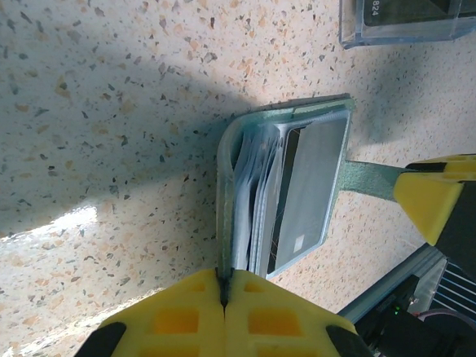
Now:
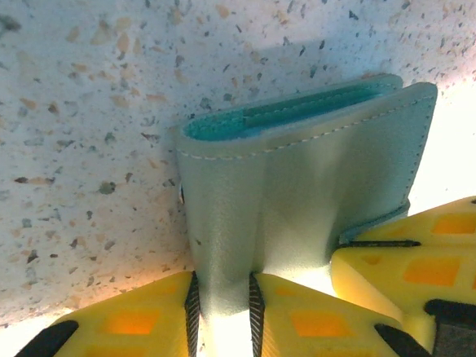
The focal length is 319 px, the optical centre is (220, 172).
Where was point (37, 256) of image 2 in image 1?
[188, 178]
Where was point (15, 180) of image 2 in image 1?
[194, 131]
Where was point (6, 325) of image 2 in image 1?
[163, 221]
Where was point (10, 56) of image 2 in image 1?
[210, 70]
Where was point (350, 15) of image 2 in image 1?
[330, 68]
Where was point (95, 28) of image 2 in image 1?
[240, 62]
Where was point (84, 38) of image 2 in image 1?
[235, 66]
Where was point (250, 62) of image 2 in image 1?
[290, 86]
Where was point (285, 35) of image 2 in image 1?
[305, 74]
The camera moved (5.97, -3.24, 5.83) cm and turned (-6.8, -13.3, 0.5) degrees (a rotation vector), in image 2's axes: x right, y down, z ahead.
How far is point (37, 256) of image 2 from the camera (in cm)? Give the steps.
Same point in image 1: (188, 178)
Lens distortion: small
With the camera's turn undone = (188, 178) rotated by (6.8, 13.3, -0.5) degrees = (262, 140)
Disparity in x = 262 − 37 = 225 px
Pixels from centre = 262 − 220 = 42 px
Depth = (focal length × move right − pixels from centre × move ahead) ÷ disparity = (319 × 5.97 − 42 × 5.83) ÷ 225 = (1904.43 − 244.86) ÷ 225 = 1659.57 ÷ 225 = 7.4 cm
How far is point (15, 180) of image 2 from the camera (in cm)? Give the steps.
Same point in image 1: (194, 131)
Lens distortion: small
With the camera's turn undone = (194, 131) rotated by (6.8, 13.3, -0.5) degrees = (268, 91)
Disparity in x = 268 − 15 = 253 px
Pixels from centre = 268 − 220 = 48 px
Depth = (focal length × move right − pixels from centre × move ahead) ÷ disparity = (319 × 5.97 − 48 × 5.83) ÷ 253 = (1904.43 − 279.84) ÷ 253 = 1624.59 ÷ 253 = 6.4 cm
